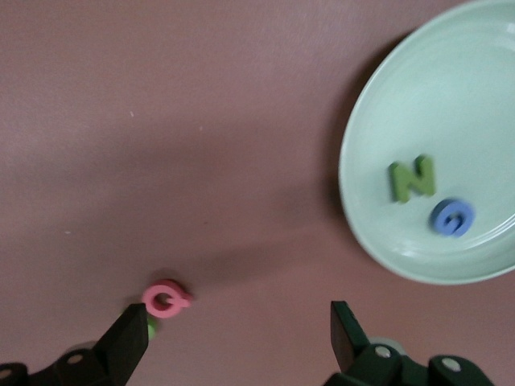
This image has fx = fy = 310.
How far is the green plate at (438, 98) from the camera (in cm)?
21.8
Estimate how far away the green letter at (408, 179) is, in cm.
23.6
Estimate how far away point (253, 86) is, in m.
0.22
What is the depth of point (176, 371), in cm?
28.9
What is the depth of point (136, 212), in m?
0.24
